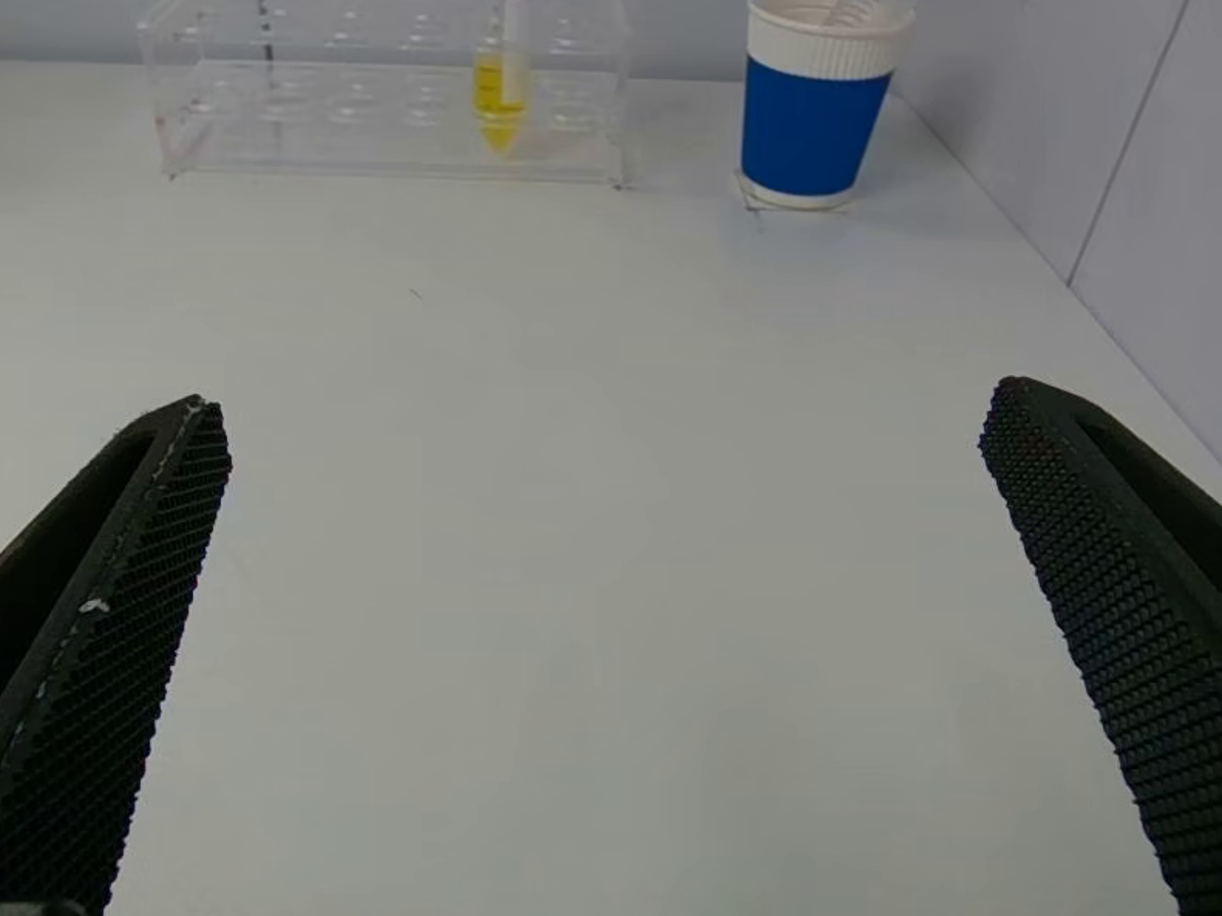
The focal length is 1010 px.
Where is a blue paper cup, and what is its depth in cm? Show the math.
Location: (819, 67)
Edges: (744, 92), (883, 100)
Size in the image = sqrt((883 - 744)^2 + (100 - 92)^2) = 139 px
Physical size: about 6.4 cm
Distance from the camera = focal length * physical size / size in the image = 1010 * 6.4 / 139 = 46.5 cm
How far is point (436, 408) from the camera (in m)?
0.36
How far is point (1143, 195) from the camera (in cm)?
40.2
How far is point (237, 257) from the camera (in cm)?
44.9
